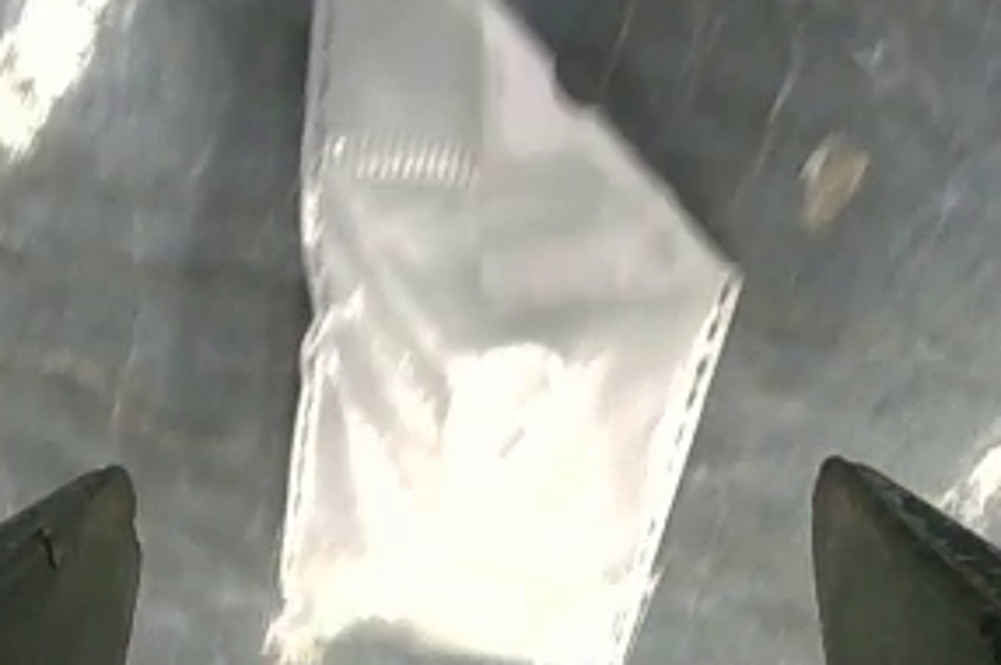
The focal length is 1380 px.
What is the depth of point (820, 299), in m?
0.153
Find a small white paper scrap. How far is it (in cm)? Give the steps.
Pixel: (488, 337)
Opposite edges: (308, 305), (727, 330)
Size in pixels = sqrt((727 - 308)^2 + (330 - 305)^2) = 420 px
Actual size ≈ 4.7 cm
Depth = focal length * actual size / size in pixels = 1380 * 4.7 / 420 = 15.4 cm
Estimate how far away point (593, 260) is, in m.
0.150
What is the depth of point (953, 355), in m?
0.157
